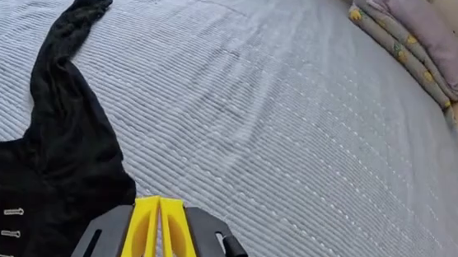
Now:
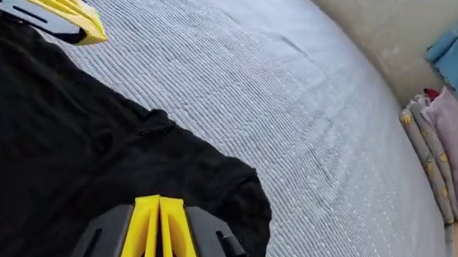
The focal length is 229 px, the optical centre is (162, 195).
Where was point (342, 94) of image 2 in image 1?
[255, 19]
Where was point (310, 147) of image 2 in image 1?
[206, 92]
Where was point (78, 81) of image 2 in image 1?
out of view
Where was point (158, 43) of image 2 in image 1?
[22, 73]
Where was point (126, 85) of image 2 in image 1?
out of view
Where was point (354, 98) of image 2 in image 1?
[276, 17]
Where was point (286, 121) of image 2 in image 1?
[166, 79]
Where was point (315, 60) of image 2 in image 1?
out of view
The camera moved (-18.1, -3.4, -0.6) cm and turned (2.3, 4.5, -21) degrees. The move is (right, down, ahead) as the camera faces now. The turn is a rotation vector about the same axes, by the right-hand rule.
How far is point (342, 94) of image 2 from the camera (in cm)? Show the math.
Same point in image 1: (255, 19)
Lens distortion: too large to triangulate
Depth by eye ≈ 52.8 cm
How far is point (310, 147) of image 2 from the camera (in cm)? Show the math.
Same point in image 1: (206, 92)
Lens distortion: too large to triangulate
Depth by eye ≈ 37.3 cm
